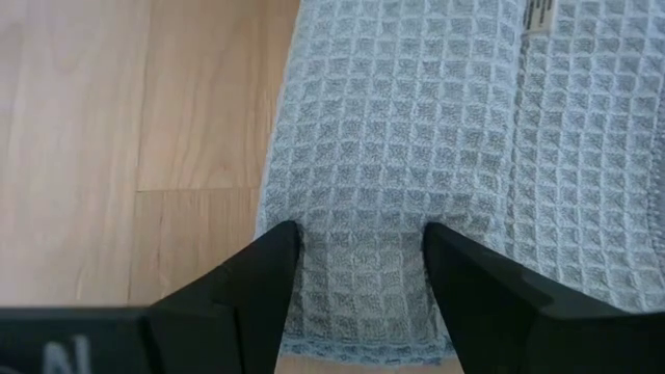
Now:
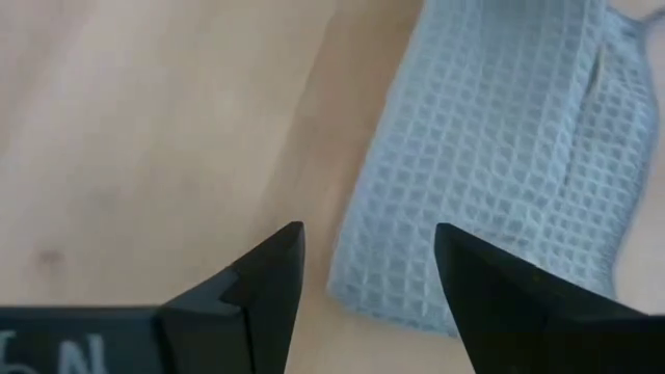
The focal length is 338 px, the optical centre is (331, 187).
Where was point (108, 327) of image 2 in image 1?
on the gripper
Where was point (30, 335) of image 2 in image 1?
on the gripper
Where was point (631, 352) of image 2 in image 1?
on the gripper
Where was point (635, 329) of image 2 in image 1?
on the gripper
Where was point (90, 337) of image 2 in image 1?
on the gripper
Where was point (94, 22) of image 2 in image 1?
out of view
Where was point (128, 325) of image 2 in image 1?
on the gripper
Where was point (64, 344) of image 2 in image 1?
on the gripper
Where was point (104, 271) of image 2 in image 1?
out of view
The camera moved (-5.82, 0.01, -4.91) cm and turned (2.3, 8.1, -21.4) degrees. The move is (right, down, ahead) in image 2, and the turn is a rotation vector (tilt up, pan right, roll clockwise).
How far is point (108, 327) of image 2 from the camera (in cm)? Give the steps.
Match in image 1: it moves with the camera, so can't triangulate
Estimated depth ≈ 3.6 cm
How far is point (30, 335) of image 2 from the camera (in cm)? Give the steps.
Match in image 1: it moves with the camera, so can't triangulate
Estimated depth ≈ 3.7 cm
